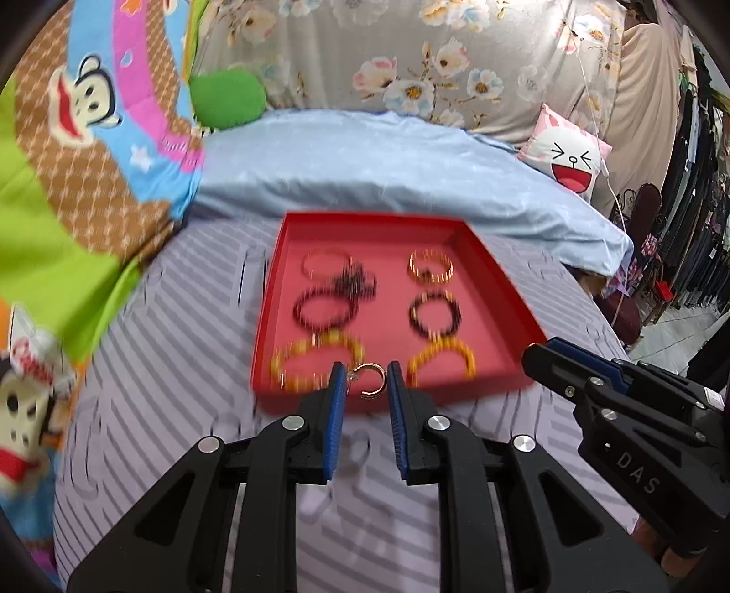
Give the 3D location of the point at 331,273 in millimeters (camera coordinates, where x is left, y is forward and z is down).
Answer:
(39, 322, -26)

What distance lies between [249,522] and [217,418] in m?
0.176

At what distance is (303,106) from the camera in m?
0.984

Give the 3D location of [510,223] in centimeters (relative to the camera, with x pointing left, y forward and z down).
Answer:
(-30.9, 52.6, -15.4)

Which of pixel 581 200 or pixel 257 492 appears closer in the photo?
pixel 257 492

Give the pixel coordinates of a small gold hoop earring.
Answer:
[371, 380]

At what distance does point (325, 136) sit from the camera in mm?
709

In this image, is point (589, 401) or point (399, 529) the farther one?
point (399, 529)

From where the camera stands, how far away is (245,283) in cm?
29.7

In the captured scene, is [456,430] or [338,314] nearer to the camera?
[456,430]

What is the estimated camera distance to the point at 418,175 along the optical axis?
532mm

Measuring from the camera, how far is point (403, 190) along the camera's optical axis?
0.477 metres

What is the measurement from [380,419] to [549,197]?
777mm

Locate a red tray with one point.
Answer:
(269, 329)

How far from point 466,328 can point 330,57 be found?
115.1 centimetres

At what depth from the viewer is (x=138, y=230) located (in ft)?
0.962

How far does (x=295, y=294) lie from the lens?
291mm

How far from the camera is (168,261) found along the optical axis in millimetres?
310

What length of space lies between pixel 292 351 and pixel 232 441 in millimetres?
94
